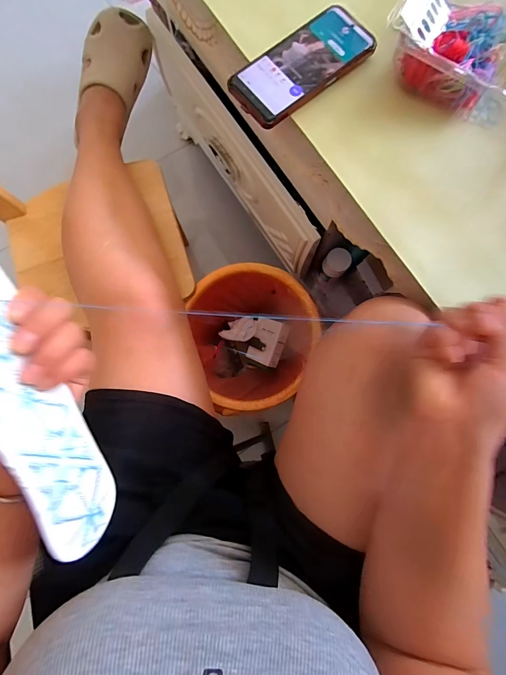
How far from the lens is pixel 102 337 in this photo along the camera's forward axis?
1.404 feet

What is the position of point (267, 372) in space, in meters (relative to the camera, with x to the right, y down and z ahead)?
(0.032, 0.076, 0.689)

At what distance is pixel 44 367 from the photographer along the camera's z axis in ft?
0.717

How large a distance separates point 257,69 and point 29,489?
1.495 ft

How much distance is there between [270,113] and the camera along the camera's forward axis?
0.345 m

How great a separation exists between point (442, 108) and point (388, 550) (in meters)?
0.464

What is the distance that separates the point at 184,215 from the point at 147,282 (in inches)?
31.65

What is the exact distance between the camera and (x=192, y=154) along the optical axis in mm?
994

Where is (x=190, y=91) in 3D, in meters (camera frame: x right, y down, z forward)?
(-0.130, -0.510, 0.654)

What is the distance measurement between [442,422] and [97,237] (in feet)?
1.517

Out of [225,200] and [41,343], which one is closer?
[41,343]

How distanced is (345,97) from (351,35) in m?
0.072

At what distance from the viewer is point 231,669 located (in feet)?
0.658

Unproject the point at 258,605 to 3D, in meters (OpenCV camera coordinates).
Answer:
(0.004, 0.199, 0.234)

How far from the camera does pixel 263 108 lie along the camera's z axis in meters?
0.347

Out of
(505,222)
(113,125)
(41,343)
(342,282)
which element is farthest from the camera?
(342,282)

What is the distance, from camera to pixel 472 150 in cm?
34.9

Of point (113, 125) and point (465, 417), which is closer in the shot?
point (465, 417)

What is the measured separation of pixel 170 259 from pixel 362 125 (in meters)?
0.342

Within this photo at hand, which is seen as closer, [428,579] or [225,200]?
[428,579]

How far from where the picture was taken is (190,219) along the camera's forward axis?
115.4 cm

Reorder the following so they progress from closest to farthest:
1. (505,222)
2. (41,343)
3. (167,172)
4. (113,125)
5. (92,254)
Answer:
(41,343)
(505,222)
(92,254)
(113,125)
(167,172)

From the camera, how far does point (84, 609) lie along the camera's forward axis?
220 millimetres
